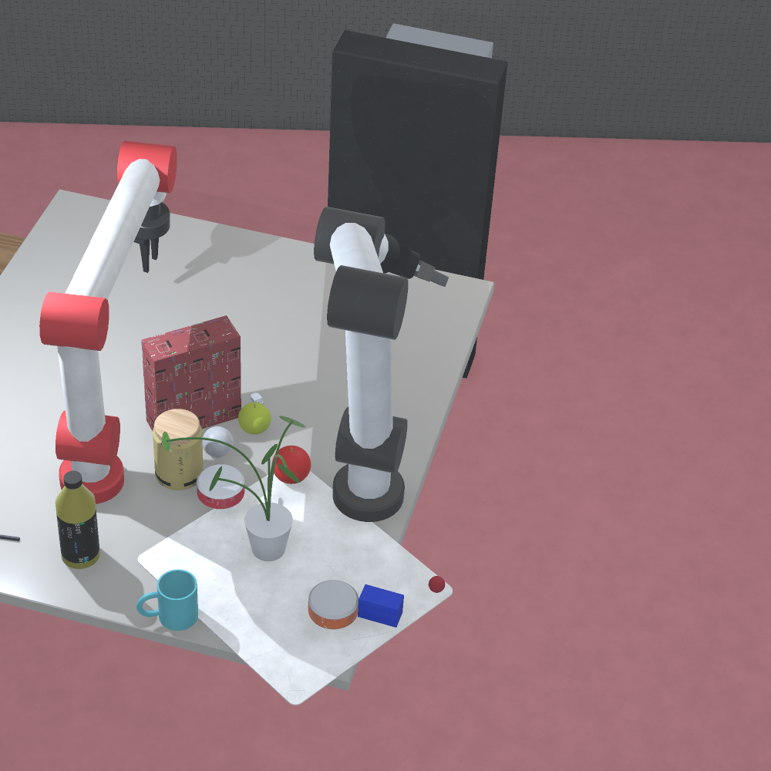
The camera depth at the jar at (181, 453) is 10 feet.
The camera depth at the can at (333, 604) is 10 feet.
From where the picture was taken, the block at (380, 605) is about 10 feet away.
